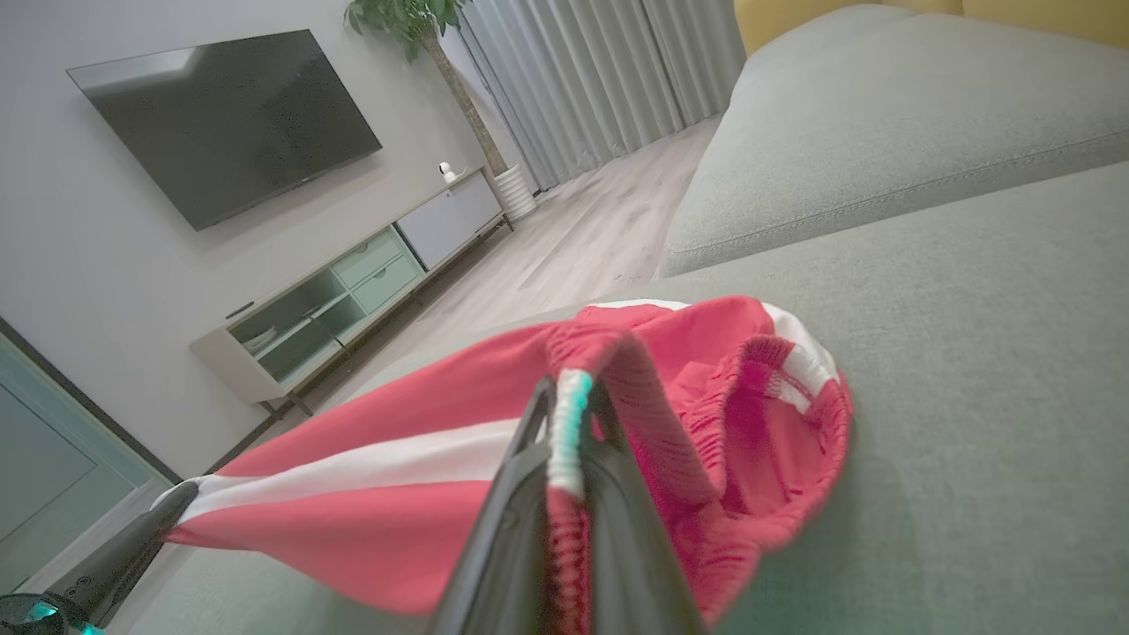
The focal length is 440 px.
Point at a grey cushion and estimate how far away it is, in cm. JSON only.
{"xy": [907, 111], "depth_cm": 50.2}
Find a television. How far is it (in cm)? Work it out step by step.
Position in the image: (233, 115)
Edge pixels: (196, 46), (265, 199)
Apparent span = sqrt((265 - 196)**2 + (199 - 46)**2) = 168 px
Physical span ~ 71.4 cm
Distance = focal length * physical span / apparent span = 440 * 71.4 / 168 = 187.0 cm
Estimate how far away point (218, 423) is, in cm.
185.8
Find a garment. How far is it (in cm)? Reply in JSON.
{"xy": [350, 496], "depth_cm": 18.6}
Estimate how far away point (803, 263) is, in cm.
32.2
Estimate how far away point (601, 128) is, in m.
3.492
